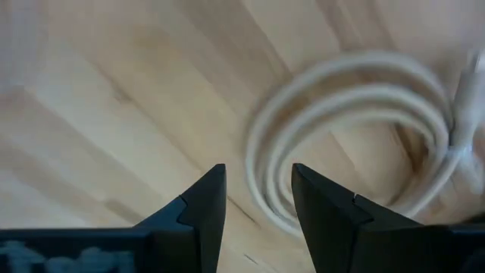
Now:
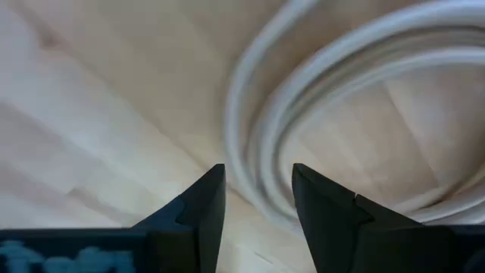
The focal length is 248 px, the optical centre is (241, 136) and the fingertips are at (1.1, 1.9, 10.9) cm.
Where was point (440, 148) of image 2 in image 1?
[373, 172]
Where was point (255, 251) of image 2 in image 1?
[243, 252]
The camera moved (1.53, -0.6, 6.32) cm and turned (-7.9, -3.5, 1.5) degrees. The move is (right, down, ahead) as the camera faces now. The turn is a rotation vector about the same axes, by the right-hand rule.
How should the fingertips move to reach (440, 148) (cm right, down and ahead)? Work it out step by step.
Match in image 1: (373, 172)
Lens distortion: small
Corrected for the turn = (373, 172) rotated by (7.9, 3.5, -1.5) degrees = (392, 134)
Disparity in x = 392 - 440 = -48 px
Pixels from centre = 392 - 241 = 151 px
Depth = (focal length * move right - pixels from centre * move ahead) / disparity = (248 * 1.53 - 151 * 6.32) / (-48) = (379.44 - 954.32) / (-48) = -574.88 / (-48) = 12.0 cm
Right of the camera ≈ 9.8 cm
Down from the camera ≈ 0.6 cm
Offset = (right, down, depth) - fingertips = (9.8, 0.6, 12.0) - (1.1, 1.9, 10.9) = (8.7, -1.3, 1.1) cm
Between the fingers? no
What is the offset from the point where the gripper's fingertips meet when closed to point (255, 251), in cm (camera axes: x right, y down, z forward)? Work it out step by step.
Match in image 1: (243, 252)
Lens distortion: small
Corrected for the turn = (243, 252) rotated by (7.9, 3.5, -1.5) degrees = (260, 213)
Disparity in y = 213 - 251 = -38 px
Pixels from centre = 213 - 136 = 77 px
Depth = (focal length * move down - pixels from centre * move ahead) / disparity = (248 * (-0.6) - 77 * 6.32) / (-38) = (-148.8 - 486.64) / (-38) = -635.44 / (-38) = 16.7 cm
Right of the camera = (x - centre x) * depth / focal length = (255 - 241) * 16.7 / 248 = 0.9 cm
Down from the camera = (y - centre y) * depth / focal length = (251 - 136) * 16.7 / 248 = 7.7 cm
Offset = (right, down, depth) - fingertips = (0.9, 7.7, 16.7) - (1.1, 1.9, 10.9) = (-0.2, 5.8, 5.8) cm
Between the fingers? no
